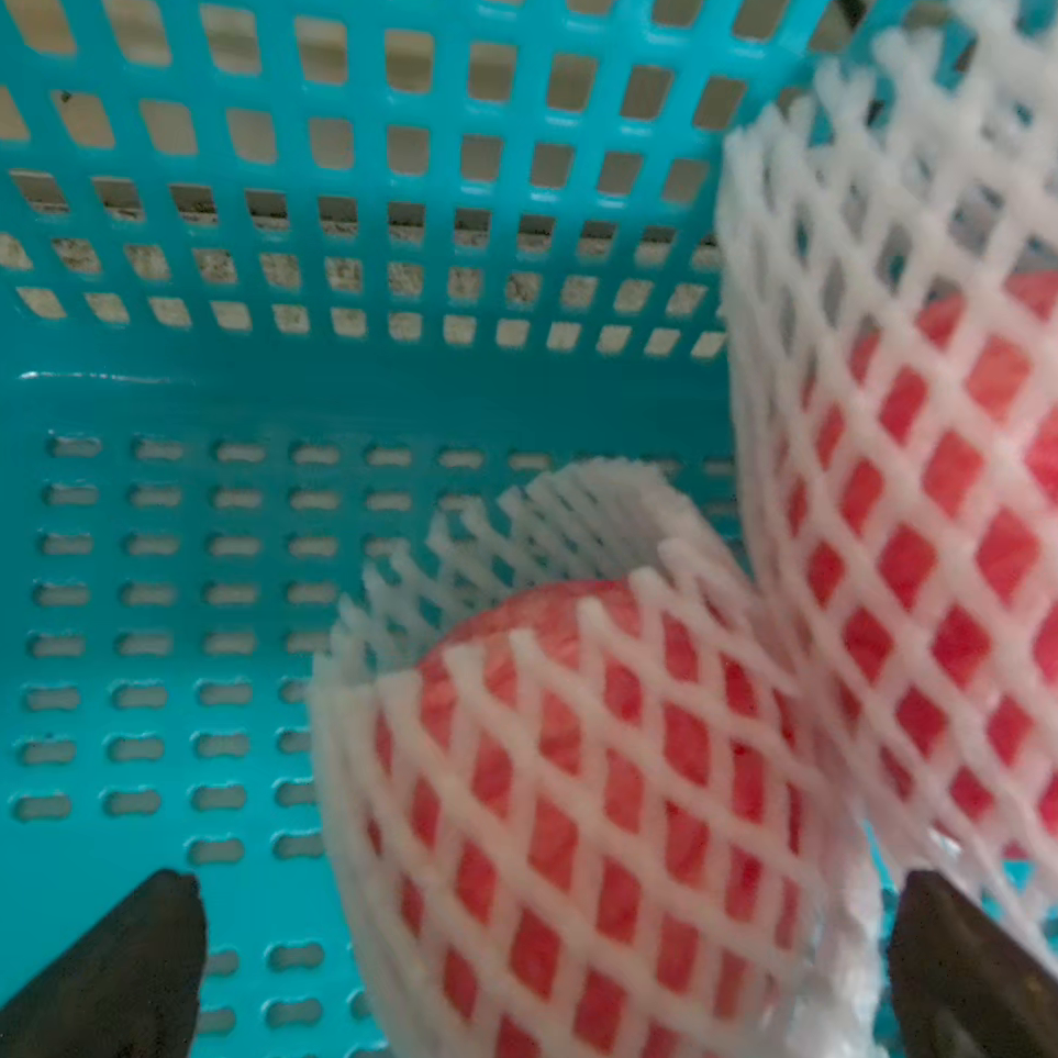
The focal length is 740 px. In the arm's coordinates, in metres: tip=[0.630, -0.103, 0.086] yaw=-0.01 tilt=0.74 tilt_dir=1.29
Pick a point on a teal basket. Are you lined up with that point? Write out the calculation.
Teal basket: at (101, 211)
Where the gripper would land if lowered vertically: (481, 820)
Offset right in the picture ≈ -0.067 m
Offset up in the picture ≈ 0.092 m
Picture right, in the arm's axes = (cos(yaw), sin(yaw)) = (cos(-0.01), sin(-0.01)) = (1.000, -0.010)
Picture up, in the arm's axes = (-sin(yaw), cos(yaw)) = (0.010, 1.000)
Move = offset right × picture right + offset up × picture up = -0.067 × (1.000, -0.010) + 0.092 × (0.010, 1.000) = (-0.066, 0.093) m
Goal = tip + move = (0.630, -0.103) + (-0.066, 0.093) = (0.564, -0.010) m
Distance to move = √((-0.066)² + 0.093²) = 0.114 m
Lined up (within 0.02 m)? 0.114 ≥ 0.02, so no
